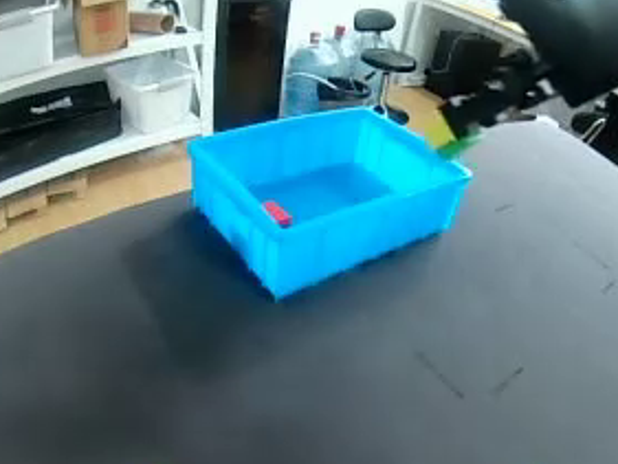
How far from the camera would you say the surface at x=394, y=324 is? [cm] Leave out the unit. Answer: 36.3
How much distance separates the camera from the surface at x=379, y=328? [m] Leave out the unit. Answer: 0.358
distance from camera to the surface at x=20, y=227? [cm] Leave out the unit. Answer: 151.2
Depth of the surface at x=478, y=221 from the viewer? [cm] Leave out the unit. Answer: 50.4
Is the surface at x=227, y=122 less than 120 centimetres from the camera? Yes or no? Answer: no
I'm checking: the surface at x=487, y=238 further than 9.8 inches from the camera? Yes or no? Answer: yes
